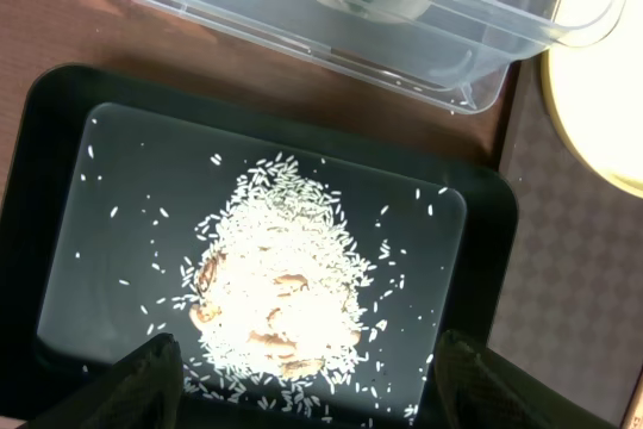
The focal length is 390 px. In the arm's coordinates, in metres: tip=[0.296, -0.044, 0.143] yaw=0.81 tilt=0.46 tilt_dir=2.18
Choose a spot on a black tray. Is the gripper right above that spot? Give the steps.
Black tray: pixel (94, 107)
Spot straight below the gripper: (280, 268)
Error right in the image ≈ -0.113 m
Error up in the image ≈ 0.097 m
Image right, in the arm's axes = (cos(yaw), sin(yaw)) = (cos(0.81), sin(0.81)) = (0.689, 0.724)
Image up, in the arm's axes = (-sin(yaw), cos(yaw)) = (-0.724, 0.689)
Move = error right × image right + error up × image up = -0.113 × (0.689, 0.724) + 0.097 × (-0.724, 0.689) = (-0.148, -0.015) m
Goal = tip + move = (0.296, -0.044) + (-0.148, -0.015) = (0.148, -0.059) m
Distance to move = √((-0.148)² + (-0.015)²) = 0.149 m
Lined up (within 0.02 m)? 0.149 ≥ 0.02, so no
